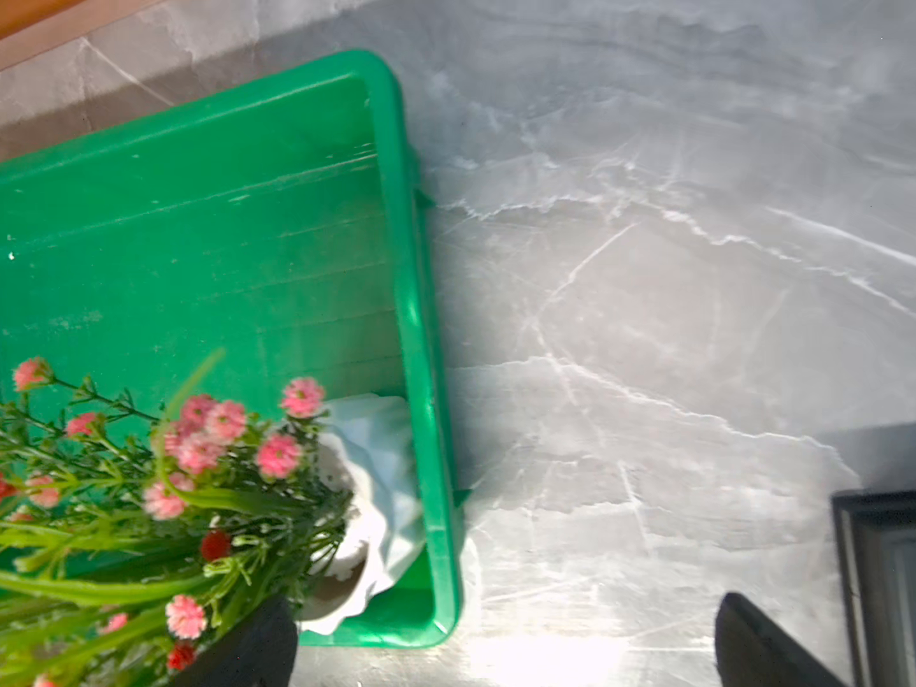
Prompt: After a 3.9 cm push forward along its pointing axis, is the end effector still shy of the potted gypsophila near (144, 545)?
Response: No.

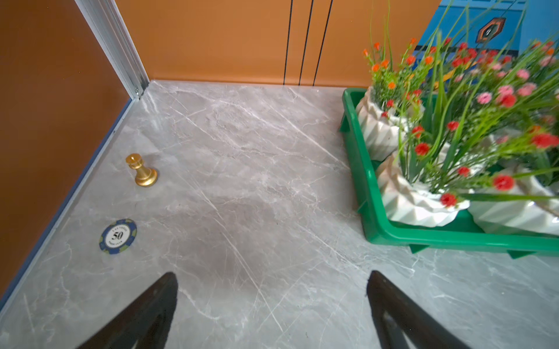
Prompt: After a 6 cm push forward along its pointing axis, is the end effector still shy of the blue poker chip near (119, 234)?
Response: Yes.

